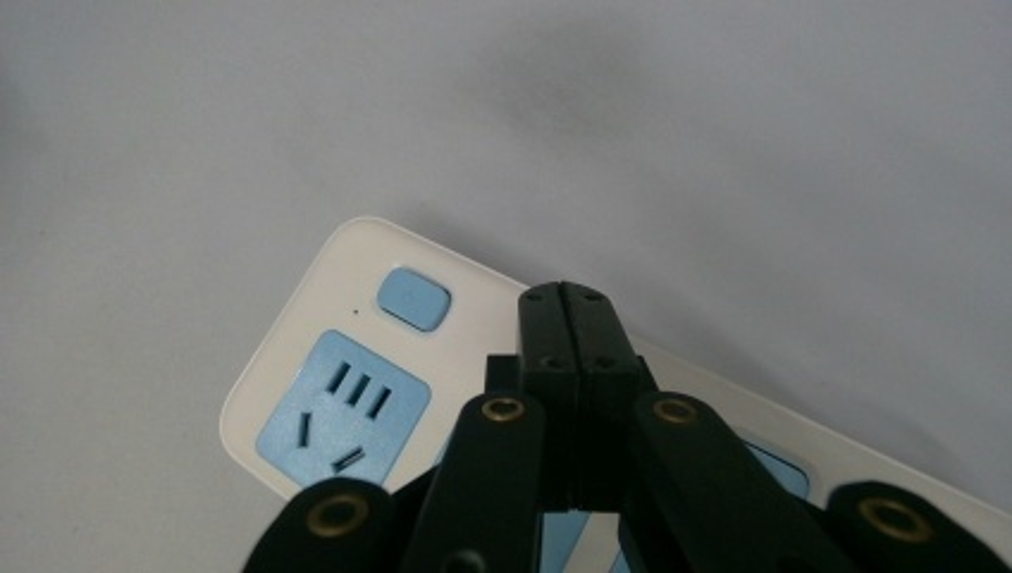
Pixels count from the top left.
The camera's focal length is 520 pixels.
will need to grip the blue button near column 411, row 297, how wide is it
(Unit: centimetres) About 1.1 centimeters
Quick one: depth of the blue button near column 411, row 297? (Unit: centimetres) About 12.7 centimeters
What's the spatial distance between the power strip near column 363, row 376 and the blue button near column 411, row 297? (Unit: centimetres) About 2.2 centimeters
